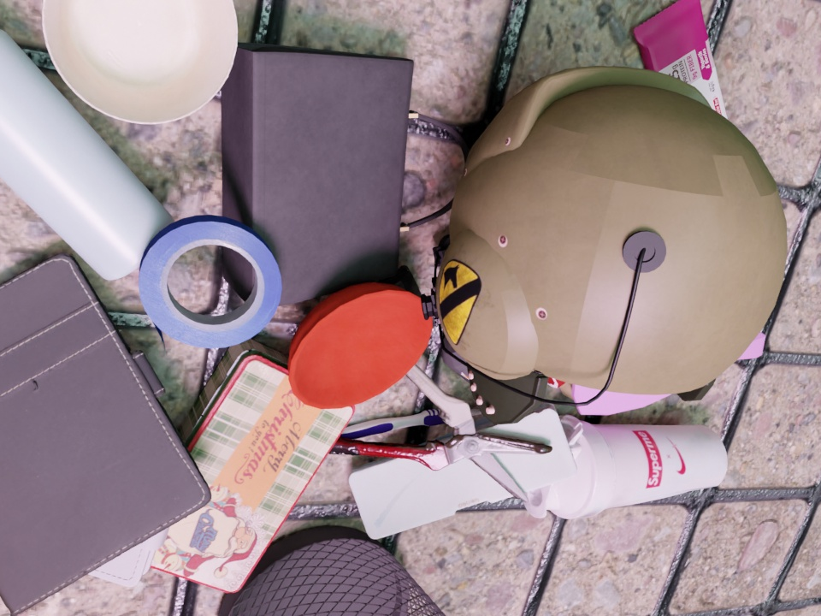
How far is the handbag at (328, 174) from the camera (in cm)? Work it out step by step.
Edge pixels: (302, 48), (302, 302)
Real size across the view ≈ 19.3 cm
Size in pixels = 302 - 48 = 254 px
Focal length ≈ 780 px
Distance from the camera = focal length · real size / size in pixels = 780 · 19.3 / 254 = 59.3 cm
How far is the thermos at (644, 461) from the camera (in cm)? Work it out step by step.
Edge pixels: (536, 498), (726, 451)
Real size across the view ≈ 19.8 cm
Size in pixels = √((726 - 536)² + (498 - 451)²) = 196 px
Distance from the camera = focal length · real size / size in pixels = 780 · 19.8 / 196 = 78.8 cm
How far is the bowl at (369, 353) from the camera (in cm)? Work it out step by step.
Edge pixels: (289, 345), (428, 345)
Real size across the view ≈ 10.7 cm
Size in pixels = 428 - 289 = 139 px
Distance from the camera = focal length · real size / size in pixels = 780 · 10.7 / 139 = 60.0 cm
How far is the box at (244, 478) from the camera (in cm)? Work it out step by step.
Edge pixels: (284, 360), (151, 566)
Real size across the view ≈ 20.6 cm
Size in pixels = √((284 - 151)² + (566 - 360)²) = 245 px
Distance from the camera = focal length · real size / size in pixels = 780 · 20.6 / 245 = 65.6 cm
